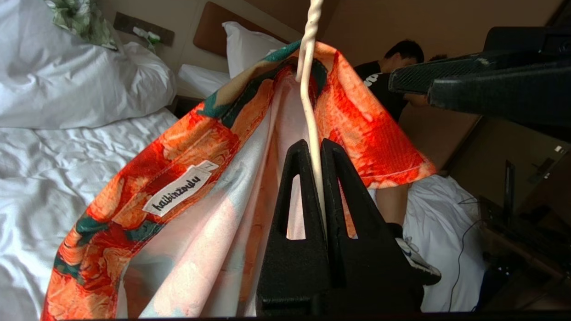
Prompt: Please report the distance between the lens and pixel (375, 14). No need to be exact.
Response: 281 cm

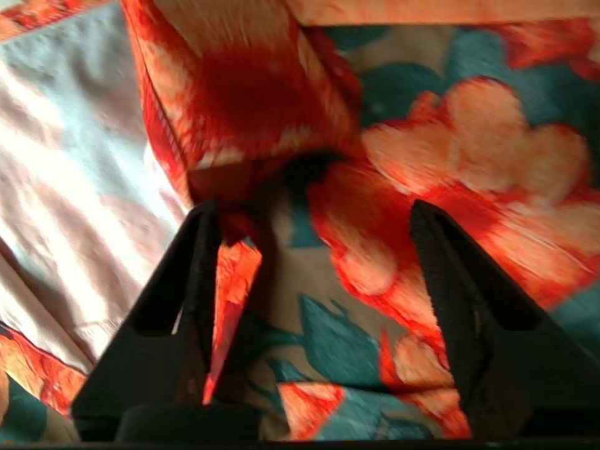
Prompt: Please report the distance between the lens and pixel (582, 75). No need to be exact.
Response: 12 cm

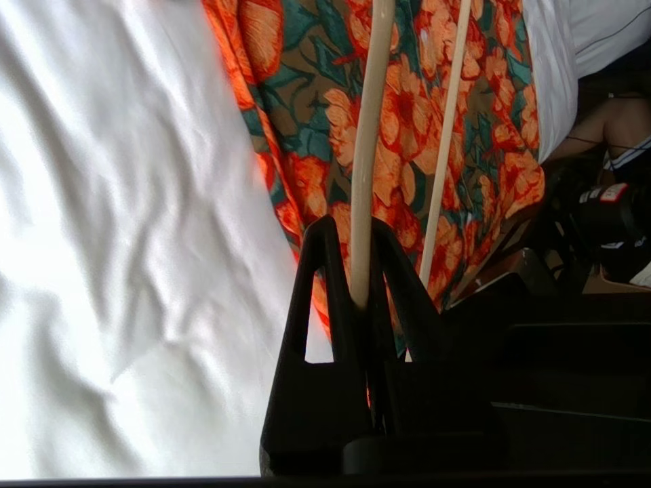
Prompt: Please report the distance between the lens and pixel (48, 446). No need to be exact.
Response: 23 cm

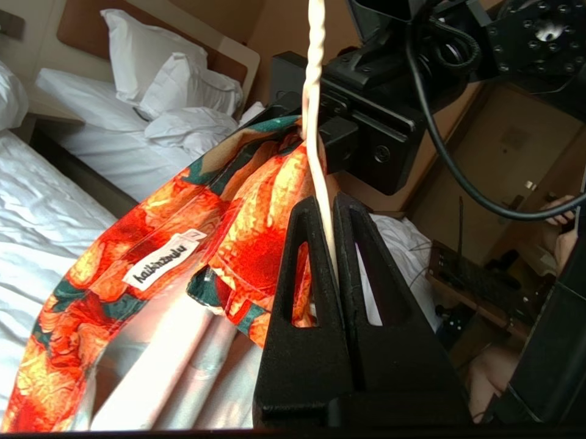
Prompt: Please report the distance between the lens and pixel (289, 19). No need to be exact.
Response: 297 cm

